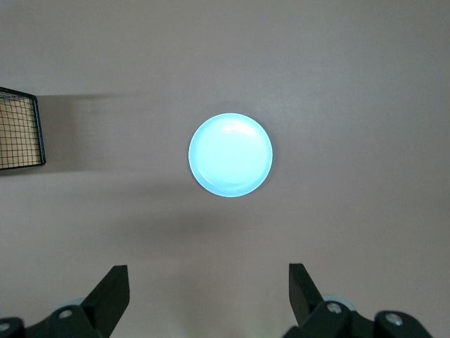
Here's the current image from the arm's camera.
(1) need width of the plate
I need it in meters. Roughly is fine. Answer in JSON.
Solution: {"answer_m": 0.19}
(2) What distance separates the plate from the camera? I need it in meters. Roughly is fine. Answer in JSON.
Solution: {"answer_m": 0.62}
